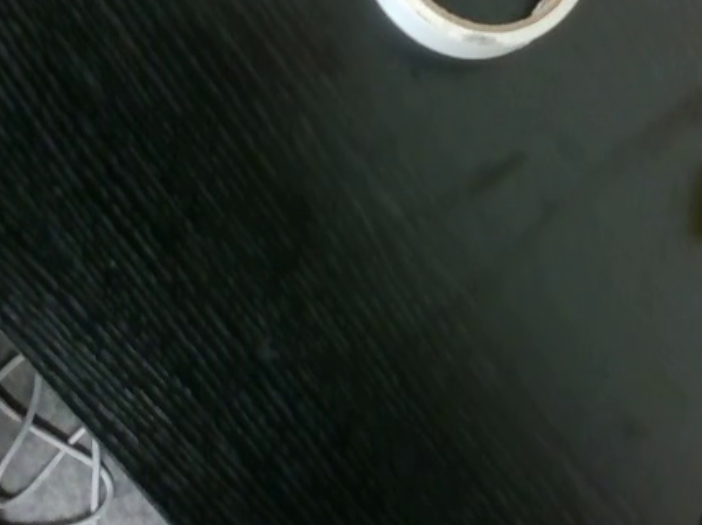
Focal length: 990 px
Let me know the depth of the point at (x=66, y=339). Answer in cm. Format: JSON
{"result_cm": 34.5}
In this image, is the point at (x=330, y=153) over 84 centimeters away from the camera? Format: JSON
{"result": false}
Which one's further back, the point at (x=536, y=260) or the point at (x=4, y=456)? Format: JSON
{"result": "point at (x=4, y=456)"}
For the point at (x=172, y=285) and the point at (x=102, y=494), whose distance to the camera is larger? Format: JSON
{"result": "point at (x=102, y=494)"}
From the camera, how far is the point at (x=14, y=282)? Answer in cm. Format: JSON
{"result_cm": 34.0}
